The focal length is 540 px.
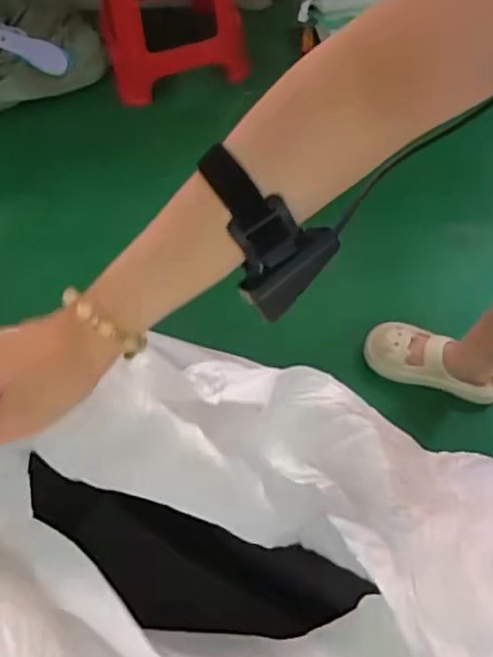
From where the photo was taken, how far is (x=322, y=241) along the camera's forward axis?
0.346m

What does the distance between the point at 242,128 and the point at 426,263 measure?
943 mm

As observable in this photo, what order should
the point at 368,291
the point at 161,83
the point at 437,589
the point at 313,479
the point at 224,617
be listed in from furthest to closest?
the point at 161,83 > the point at 368,291 > the point at 224,617 > the point at 313,479 > the point at 437,589

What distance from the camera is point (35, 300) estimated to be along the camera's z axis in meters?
1.390

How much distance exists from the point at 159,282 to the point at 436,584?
1.108 ft

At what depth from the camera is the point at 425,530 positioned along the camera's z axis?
494mm

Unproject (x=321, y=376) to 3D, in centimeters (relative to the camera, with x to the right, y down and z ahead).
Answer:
(7.9, 4.4, 59.5)

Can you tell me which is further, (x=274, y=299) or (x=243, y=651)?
(x=243, y=651)

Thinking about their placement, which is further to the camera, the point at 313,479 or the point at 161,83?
the point at 161,83

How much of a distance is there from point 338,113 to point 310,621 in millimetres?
562

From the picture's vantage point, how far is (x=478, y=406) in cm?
108.7

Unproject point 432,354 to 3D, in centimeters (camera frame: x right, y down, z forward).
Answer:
(34.6, 3.7, 104.5)

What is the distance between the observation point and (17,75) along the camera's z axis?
137.1cm

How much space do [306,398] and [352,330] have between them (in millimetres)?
654

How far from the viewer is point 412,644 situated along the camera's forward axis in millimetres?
454

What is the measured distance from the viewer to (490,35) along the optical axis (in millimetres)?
262

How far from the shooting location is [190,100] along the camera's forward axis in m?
1.435

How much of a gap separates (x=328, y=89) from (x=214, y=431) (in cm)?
37.4

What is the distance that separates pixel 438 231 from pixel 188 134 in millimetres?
785

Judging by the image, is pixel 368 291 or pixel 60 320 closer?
pixel 60 320

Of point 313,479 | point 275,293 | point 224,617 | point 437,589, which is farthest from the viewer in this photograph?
point 224,617

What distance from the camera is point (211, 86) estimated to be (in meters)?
1.423

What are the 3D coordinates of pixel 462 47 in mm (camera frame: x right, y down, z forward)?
(117, -152, 269)
